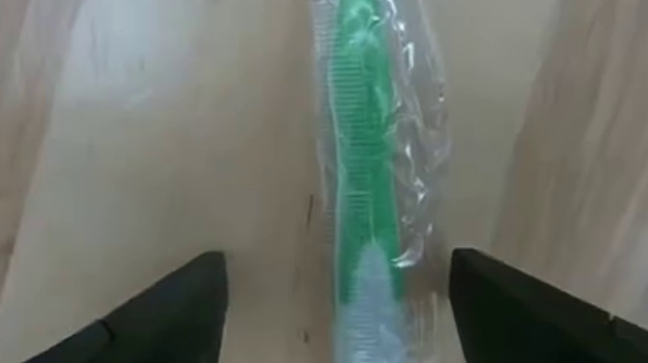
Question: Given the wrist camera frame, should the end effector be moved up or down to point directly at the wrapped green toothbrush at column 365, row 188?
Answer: up

